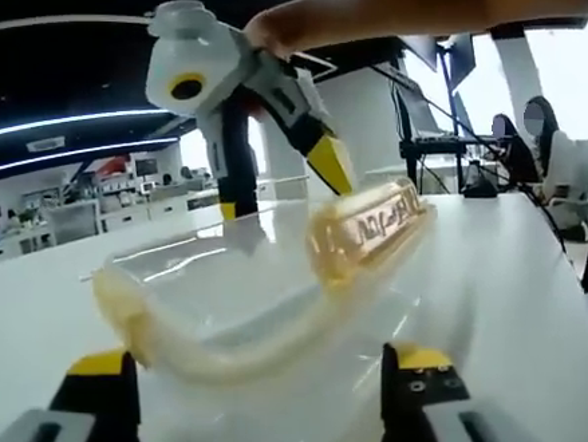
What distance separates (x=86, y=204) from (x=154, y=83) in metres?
2.06

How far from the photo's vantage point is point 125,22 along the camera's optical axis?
1.92 meters

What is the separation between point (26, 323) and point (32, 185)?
6720 millimetres

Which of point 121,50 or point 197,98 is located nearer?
point 197,98

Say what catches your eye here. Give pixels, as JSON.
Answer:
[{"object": "yellow latch", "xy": [386, 220]}, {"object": "clear storage box", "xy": [259, 287]}]

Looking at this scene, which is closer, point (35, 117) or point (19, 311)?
point (19, 311)

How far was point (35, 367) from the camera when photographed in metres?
0.12

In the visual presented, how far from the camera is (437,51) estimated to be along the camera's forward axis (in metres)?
0.96

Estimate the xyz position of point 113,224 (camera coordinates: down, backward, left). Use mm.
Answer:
(30, -1982, 1478)

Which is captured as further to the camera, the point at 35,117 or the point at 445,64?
the point at 35,117

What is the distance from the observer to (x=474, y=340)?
13.2 centimetres

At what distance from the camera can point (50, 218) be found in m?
1.48

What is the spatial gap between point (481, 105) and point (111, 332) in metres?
4.67

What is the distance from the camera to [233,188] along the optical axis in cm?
23.5

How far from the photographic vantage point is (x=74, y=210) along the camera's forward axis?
5.293 feet

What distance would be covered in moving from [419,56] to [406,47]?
0.13 meters

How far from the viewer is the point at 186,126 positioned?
519.1 cm

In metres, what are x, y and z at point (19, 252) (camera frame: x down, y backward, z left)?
(0.251, -1.352, 2.036)
